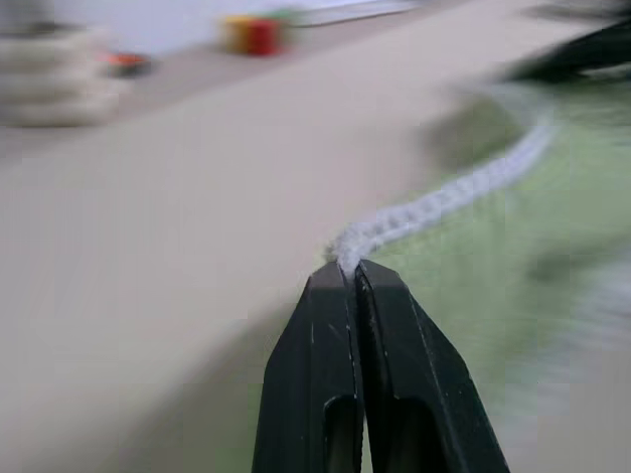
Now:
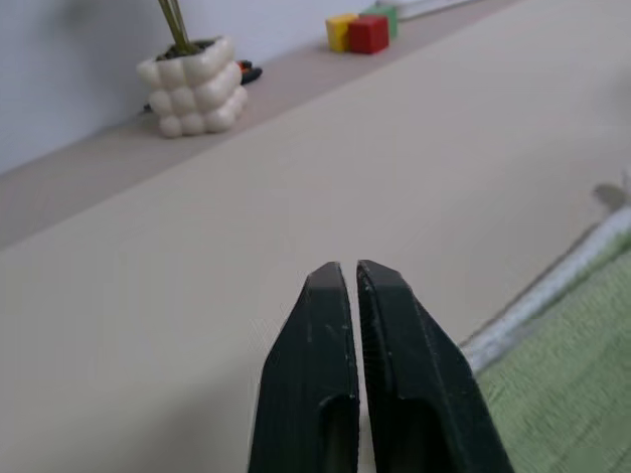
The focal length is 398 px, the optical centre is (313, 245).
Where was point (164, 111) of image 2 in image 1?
[18, 96]
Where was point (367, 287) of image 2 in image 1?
on the gripper
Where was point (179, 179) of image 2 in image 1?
[24, 172]
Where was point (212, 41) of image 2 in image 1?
[82, 27]
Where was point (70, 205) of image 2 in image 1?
out of view
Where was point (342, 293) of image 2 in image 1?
on the gripper
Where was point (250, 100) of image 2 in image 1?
[130, 92]
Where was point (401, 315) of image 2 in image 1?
on the gripper
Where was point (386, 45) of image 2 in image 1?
[279, 50]
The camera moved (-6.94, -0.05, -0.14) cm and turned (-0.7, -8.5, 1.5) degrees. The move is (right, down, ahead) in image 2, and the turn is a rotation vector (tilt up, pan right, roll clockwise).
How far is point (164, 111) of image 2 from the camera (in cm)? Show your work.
Same point in image 1: (18, 96)
Lens distortion: too large to triangulate
Depth by eye: about 41.0 cm
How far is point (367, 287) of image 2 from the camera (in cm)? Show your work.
Same point in image 1: it moves with the camera, so can't triangulate
Depth by eye: about 8.0 cm
